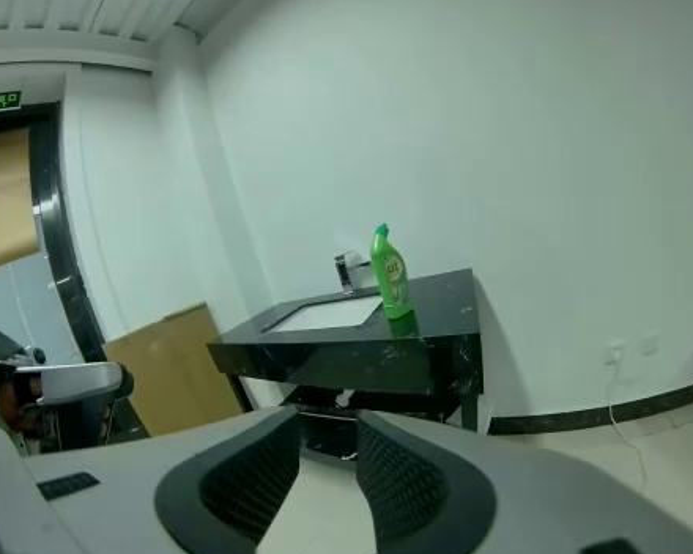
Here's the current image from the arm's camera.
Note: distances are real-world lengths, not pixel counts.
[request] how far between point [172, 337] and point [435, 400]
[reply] around 127.2 centimeters
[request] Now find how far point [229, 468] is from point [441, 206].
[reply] around 91.2 centimeters
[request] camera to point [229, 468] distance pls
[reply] around 5.7 centimeters
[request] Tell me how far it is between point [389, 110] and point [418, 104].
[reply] around 10.6 centimeters
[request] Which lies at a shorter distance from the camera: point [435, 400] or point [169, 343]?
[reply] point [435, 400]
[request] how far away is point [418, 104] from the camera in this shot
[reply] around 74.8 centimeters
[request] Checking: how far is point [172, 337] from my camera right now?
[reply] around 101.3 centimeters
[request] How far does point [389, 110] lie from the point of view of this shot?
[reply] around 79.3 centimeters
